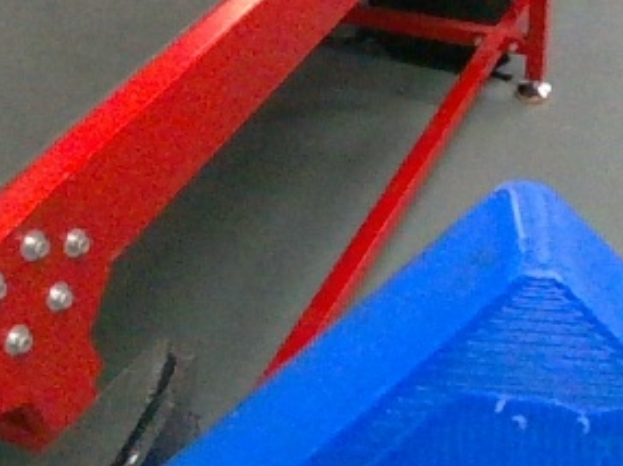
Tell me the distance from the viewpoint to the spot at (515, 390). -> around 6.3 cm
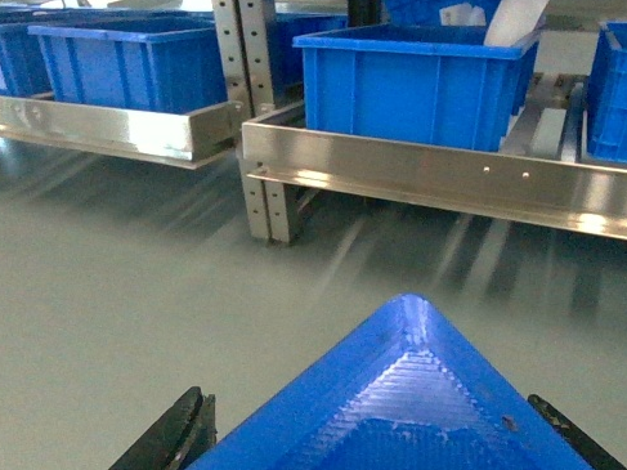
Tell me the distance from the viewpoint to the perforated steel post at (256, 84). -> around 108.6 cm
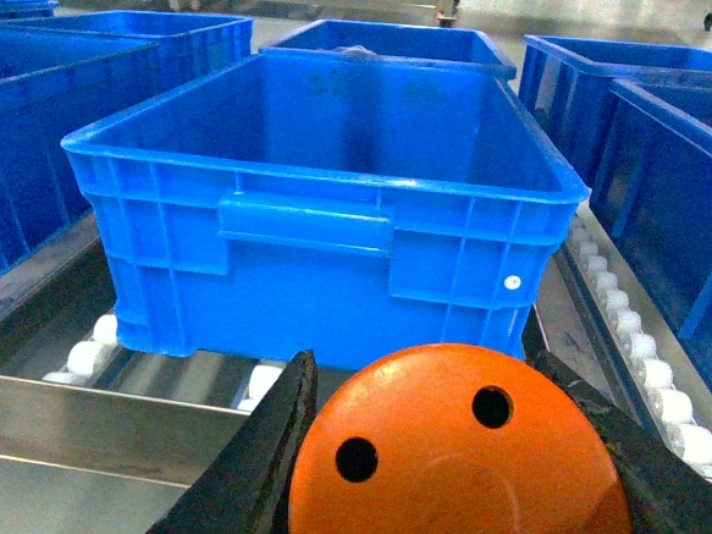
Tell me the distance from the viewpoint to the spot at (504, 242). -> around 28.7 cm
